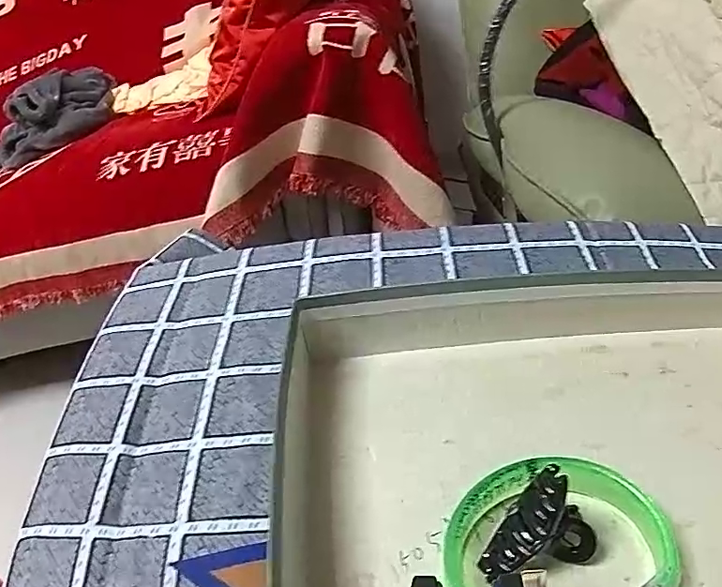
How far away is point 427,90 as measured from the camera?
1487mm

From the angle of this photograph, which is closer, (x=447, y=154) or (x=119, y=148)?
(x=119, y=148)

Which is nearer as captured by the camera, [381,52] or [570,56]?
[381,52]

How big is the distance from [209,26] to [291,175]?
688 mm

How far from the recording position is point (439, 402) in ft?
0.752

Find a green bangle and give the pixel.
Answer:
[646,510]

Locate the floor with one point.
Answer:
(26, 436)

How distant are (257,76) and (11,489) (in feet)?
2.807

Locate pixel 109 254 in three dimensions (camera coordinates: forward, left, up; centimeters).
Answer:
(88.1, 40.8, 8.3)

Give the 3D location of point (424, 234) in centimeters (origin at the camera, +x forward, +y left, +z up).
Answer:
(34.4, -3.7, 3.5)

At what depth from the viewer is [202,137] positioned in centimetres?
88.1

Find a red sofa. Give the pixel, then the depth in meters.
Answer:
(41, 112), 1.038 meters

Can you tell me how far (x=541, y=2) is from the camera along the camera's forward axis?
96.8cm

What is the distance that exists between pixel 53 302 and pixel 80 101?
1.523 ft

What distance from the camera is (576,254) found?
314 millimetres

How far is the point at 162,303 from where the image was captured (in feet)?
1.050

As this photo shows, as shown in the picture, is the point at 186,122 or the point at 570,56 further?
the point at 186,122

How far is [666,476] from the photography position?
184 mm

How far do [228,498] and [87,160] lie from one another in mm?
881

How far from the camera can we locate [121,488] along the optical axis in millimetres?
214
